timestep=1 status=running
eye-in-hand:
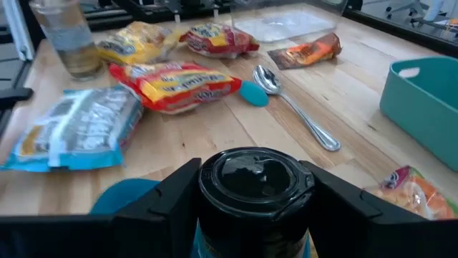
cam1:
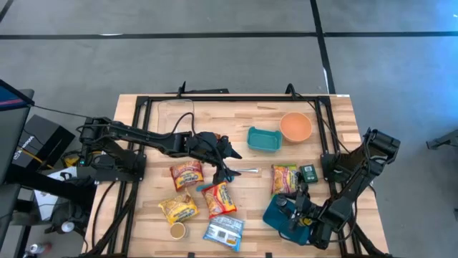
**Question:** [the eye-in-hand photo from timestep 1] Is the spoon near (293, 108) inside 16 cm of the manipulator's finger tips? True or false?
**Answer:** false

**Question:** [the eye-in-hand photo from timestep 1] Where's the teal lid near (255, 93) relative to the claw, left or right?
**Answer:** right

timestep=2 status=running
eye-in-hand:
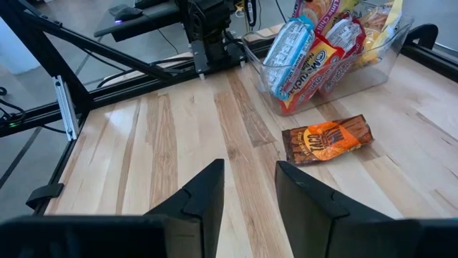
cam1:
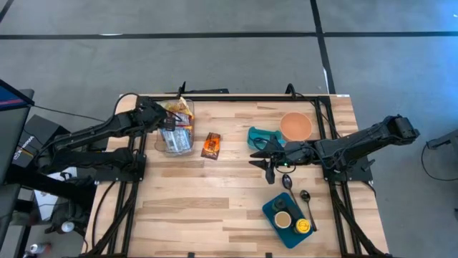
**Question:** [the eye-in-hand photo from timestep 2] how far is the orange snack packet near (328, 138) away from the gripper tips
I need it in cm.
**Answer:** 28 cm

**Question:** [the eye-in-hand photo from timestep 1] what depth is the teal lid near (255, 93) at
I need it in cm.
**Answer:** 33 cm

